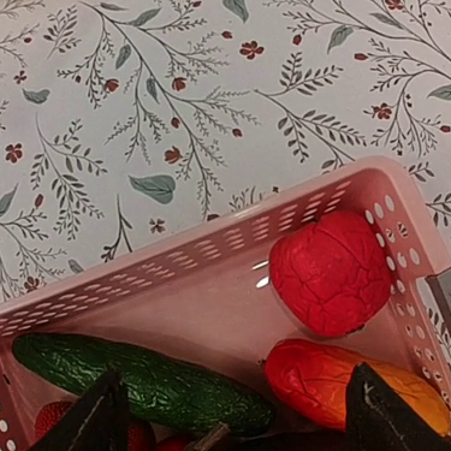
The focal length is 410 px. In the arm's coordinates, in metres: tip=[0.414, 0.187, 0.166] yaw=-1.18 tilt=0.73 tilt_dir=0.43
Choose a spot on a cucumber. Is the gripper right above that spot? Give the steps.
Cucumber: pixel (178, 395)
Where the gripper would land: (246, 331)
Offset right in the image ≈ -0.037 m
Offset up in the image ≈ -0.032 m
Image right, in the arm's axes = (cos(yaw), sin(yaw)) = (cos(-1.18), sin(-1.18)) = (0.381, -0.925)
Image up, in the arm's axes = (-sin(yaw), cos(yaw)) = (0.925, 0.381)
Move = offset right · image right + offset up · image up = -0.037 · (0.381, -0.925) + (-0.032) · (0.925, 0.381) = (-0.044, 0.022) m
Target = tip + move = (0.414, 0.187) + (-0.044, 0.022) = (0.370, 0.209) m
Distance to move = √((-0.044)² + 0.022²) = 0.049 m
Lined up (within 0.02 m)? 0.049 ≥ 0.02, so no
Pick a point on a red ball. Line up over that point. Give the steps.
Red ball: pixel (331, 277)
Where the gripper would land: (246, 331)
Offset right in the image ≈ 0.043 m
Offset up in the image ≈ 0.030 m
Image right, in the arm's axes = (cos(yaw), sin(yaw)) = (cos(-1.18), sin(-1.18)) = (0.381, -0.925)
Image up, in the arm's axes = (-sin(yaw), cos(yaw)) = (0.925, 0.381)
Move = offset right · image right + offset up · image up = 0.043 · (0.381, -0.925) + 0.030 · (0.925, 0.381) = (0.044, -0.028) m
Target = tip + move = (0.414, 0.187) + (0.044, -0.028) = (0.458, 0.159) m
Distance to move = √(0.044² + (-0.028)²) = 0.052 m
Lined up to begin with (within 0.02 m)? 0.052 ≥ 0.02, so no
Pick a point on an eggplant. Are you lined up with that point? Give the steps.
Eggplant: pixel (289, 449)
Where the gripper would land: (246, 331)
Offset right in the image ≈ 0.021 m
Offset up in the image ≈ -0.062 m
Image right, in the arm's axes = (cos(yaw), sin(yaw)) = (cos(-1.18), sin(-1.18)) = (0.381, -0.925)
Image up, in the arm's axes = (-sin(yaw), cos(yaw)) = (0.925, 0.381)
Move = offset right · image right + offset up · image up = 0.021 · (0.381, -0.925) + (-0.062) · (0.925, 0.381) = (-0.049, -0.043) m
Target = tip + move = (0.414, 0.187) + (-0.049, -0.043) = (0.365, 0.144) m
Distance to move = √((-0.049)² + (-0.043)²) = 0.065 m
Lined up (within 0.02 m)? 0.065 ≥ 0.02, so no
